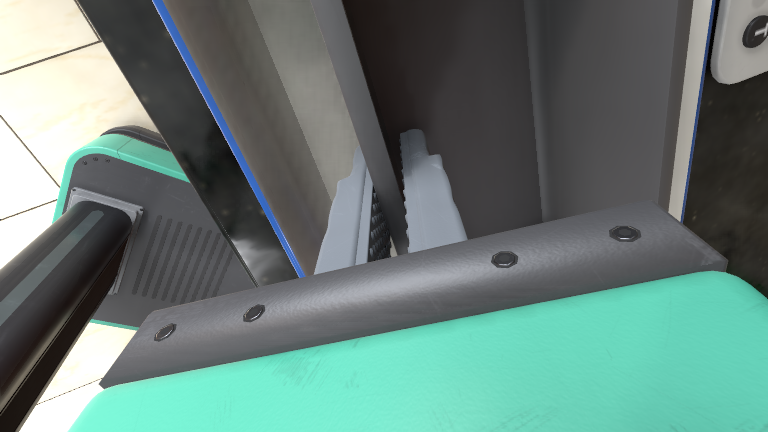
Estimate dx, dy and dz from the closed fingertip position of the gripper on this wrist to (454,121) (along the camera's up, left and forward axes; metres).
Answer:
(0.023, -0.033, 0.018)

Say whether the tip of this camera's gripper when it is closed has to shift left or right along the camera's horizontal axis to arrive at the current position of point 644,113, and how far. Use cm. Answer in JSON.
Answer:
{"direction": "right", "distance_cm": 10.6}

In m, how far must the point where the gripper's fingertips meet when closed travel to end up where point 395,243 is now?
0.056

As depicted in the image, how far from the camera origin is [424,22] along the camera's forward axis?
0.175 m

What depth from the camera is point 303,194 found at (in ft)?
0.669

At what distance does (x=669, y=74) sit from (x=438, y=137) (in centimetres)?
10.1

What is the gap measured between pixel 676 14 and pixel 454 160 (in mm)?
110

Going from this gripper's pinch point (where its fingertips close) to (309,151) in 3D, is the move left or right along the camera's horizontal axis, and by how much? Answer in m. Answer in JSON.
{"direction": "left", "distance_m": 0.046}

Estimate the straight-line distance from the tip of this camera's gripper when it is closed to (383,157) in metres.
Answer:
0.058

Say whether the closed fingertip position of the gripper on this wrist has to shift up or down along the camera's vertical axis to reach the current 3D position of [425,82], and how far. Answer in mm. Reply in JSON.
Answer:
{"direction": "up", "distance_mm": 39}

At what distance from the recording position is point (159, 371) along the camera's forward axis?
0.227 ft

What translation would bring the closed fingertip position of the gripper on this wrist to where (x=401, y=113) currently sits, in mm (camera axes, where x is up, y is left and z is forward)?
(24, -4, 8)

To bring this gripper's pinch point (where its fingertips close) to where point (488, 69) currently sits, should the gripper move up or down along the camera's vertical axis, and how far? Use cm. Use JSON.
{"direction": "up", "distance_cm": 4.8}

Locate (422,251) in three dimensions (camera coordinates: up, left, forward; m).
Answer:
(-0.007, -0.008, 0.077)

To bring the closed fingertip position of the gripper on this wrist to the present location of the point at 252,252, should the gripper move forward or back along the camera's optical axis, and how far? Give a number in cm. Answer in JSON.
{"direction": "forward", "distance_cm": 4.5}

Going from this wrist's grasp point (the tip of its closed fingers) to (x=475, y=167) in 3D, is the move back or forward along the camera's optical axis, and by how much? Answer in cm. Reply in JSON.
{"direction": "forward", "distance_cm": 3.4}

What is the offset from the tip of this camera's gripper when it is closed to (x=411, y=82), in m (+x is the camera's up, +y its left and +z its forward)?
(0.038, -0.009, 0.002)

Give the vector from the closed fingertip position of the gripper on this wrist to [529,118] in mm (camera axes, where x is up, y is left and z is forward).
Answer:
(27, -78, 29)

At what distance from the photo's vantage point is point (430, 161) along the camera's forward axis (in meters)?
0.138

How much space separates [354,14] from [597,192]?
154 mm
